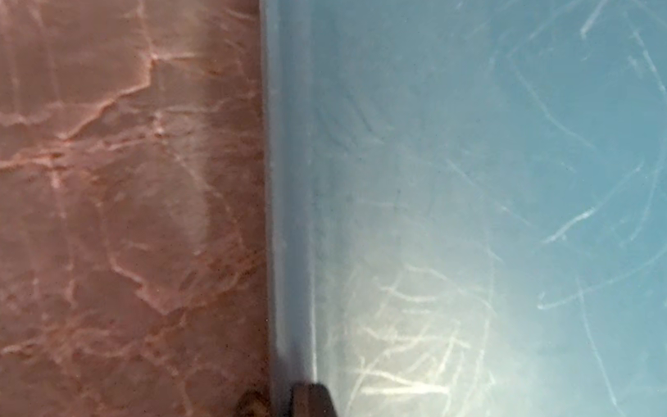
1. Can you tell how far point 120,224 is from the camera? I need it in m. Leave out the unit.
0.09
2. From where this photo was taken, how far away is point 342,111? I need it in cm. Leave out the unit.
10
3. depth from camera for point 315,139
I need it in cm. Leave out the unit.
10
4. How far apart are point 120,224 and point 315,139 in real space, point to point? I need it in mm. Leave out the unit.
36
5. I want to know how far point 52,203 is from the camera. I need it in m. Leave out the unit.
0.09
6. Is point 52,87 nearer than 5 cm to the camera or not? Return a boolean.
False
